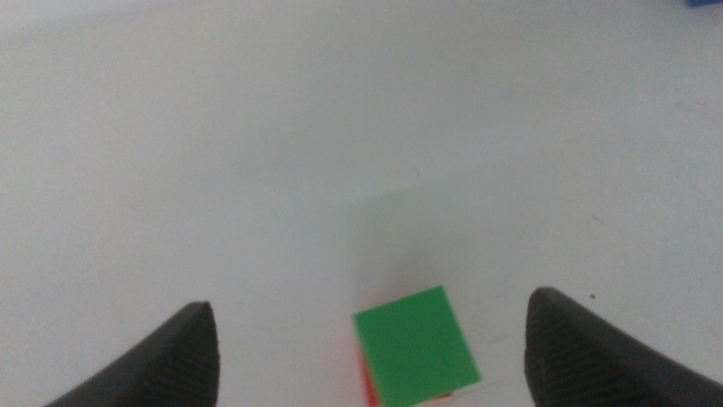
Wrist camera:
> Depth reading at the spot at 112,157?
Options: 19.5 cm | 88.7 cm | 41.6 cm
41.6 cm
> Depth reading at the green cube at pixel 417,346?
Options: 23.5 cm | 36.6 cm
23.5 cm
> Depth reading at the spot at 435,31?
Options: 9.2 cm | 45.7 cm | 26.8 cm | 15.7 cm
45.7 cm
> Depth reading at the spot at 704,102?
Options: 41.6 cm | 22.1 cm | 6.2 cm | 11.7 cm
41.6 cm
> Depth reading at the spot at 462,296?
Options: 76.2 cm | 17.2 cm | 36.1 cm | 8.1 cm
36.1 cm
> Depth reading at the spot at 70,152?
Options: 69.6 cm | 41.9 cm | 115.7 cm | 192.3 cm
41.9 cm
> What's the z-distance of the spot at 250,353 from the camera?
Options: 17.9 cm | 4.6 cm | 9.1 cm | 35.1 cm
35.1 cm
